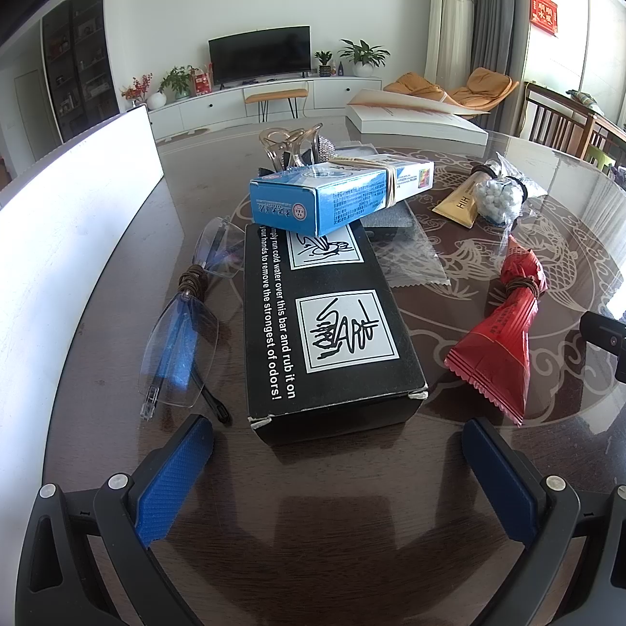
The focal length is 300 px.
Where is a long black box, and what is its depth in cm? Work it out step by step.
Pixel: (329, 328)
Edge pixels: (244, 335), (405, 327)
Size in pixels = √((405 - 244)² + (335 - 327)²) = 161 px
Actual size ≈ 5.6 cm
Depth = focal length × actual size / size in pixels = 300 × 5.6 / 161 = 10.4 cm
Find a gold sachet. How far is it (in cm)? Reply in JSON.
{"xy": [459, 207], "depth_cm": 21.0}
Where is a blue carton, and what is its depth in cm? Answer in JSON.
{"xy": [339, 198], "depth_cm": 11.8}
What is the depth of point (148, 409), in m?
0.104
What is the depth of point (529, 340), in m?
0.142
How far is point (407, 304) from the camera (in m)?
0.156
